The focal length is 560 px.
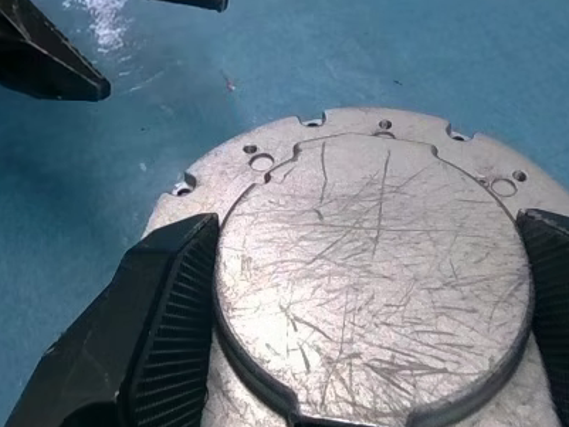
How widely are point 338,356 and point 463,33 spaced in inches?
6.69

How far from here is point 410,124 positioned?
12.5cm

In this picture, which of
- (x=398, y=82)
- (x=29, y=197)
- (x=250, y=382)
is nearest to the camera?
(x=250, y=382)

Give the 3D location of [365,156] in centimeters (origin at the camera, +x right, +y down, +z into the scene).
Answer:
(1.6, -1.2, 11.3)

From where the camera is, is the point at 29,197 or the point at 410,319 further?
the point at 29,197

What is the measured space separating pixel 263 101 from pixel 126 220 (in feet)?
0.208

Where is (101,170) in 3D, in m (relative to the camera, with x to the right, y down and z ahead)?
(-0.058, -0.014, 0.179)

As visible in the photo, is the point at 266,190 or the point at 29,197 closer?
the point at 266,190

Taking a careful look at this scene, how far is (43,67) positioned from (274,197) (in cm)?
5.6

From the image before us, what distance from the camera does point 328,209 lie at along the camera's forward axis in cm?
10.5

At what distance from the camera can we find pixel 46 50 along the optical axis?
0.370ft

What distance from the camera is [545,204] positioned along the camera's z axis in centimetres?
10.9

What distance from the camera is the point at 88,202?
0.173 meters

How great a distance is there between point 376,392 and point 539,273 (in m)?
0.036

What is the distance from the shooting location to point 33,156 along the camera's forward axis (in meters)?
0.183

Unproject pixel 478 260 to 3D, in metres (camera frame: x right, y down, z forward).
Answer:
(0.034, 0.008, 0.097)

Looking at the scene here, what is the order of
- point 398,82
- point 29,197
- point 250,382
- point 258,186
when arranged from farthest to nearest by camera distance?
1. point 398,82
2. point 29,197
3. point 258,186
4. point 250,382

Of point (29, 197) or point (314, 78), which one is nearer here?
point (29, 197)

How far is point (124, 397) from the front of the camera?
0.064 metres

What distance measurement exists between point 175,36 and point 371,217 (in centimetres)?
14.7

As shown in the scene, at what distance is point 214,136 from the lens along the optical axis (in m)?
0.187

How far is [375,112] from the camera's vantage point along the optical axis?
128mm

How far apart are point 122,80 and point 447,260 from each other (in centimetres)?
14.8
